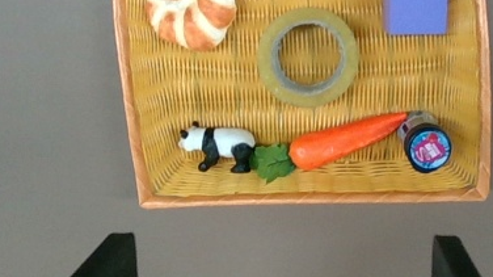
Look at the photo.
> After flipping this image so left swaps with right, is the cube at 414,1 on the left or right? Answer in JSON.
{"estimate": "left"}
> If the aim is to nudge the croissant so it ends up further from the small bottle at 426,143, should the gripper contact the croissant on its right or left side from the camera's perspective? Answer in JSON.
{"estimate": "right"}
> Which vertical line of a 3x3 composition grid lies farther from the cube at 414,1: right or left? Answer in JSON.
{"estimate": "left"}
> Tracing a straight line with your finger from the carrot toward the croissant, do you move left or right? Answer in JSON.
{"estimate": "left"}
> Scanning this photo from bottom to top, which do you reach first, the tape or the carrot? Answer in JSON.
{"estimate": "the carrot"}
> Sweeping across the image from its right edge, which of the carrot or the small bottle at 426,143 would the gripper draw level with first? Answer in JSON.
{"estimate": "the small bottle"}
